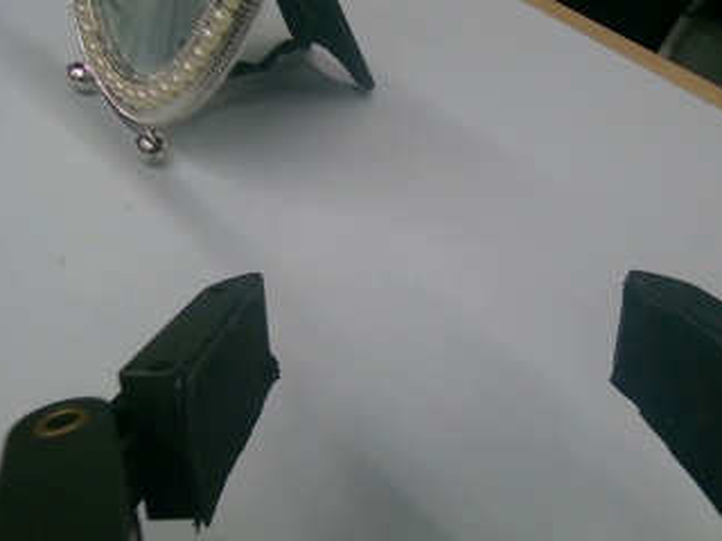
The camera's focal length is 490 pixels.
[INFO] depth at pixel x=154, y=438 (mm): 67
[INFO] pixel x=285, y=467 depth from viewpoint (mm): 135
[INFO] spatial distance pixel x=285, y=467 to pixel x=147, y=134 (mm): 140
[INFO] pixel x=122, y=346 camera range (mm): 151
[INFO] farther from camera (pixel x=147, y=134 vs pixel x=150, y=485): pixel x=147, y=134
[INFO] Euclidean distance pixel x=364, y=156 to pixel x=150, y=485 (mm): 181
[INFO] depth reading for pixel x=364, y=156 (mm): 227
